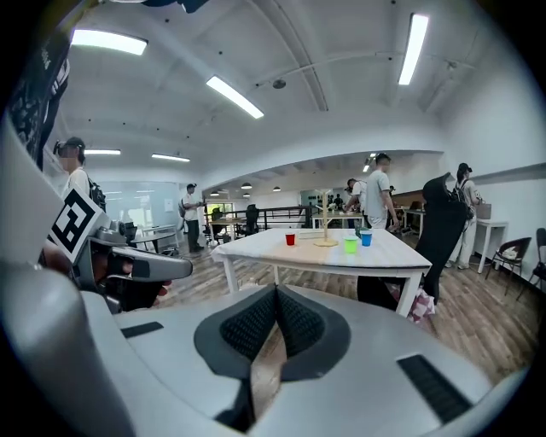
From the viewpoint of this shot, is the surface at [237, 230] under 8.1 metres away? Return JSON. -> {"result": true}
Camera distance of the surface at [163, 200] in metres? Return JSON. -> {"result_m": 4.09}
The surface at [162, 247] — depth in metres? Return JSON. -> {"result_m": 3.55}
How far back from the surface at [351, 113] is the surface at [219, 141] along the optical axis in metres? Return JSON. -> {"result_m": 1.60}
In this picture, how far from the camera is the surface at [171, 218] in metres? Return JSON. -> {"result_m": 4.36}
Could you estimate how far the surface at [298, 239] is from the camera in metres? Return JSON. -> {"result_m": 1.02}
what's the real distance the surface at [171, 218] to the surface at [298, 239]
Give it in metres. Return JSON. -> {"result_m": 5.51}
